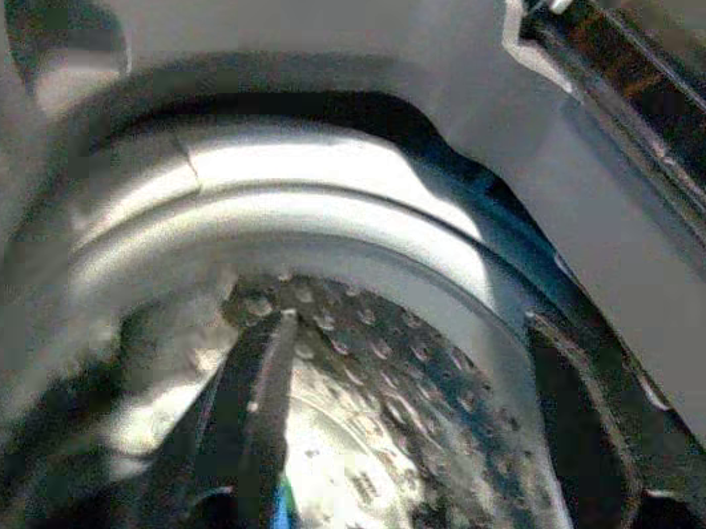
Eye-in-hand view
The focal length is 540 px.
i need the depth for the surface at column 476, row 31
Estimated at 23.6 cm.
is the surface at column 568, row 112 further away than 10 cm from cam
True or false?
True.
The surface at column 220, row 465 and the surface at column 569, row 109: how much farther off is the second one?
I'd say 14.6 cm.
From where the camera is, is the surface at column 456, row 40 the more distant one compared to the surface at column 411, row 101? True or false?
False.
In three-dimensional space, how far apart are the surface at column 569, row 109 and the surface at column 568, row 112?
Somewhere around 0.1 cm.
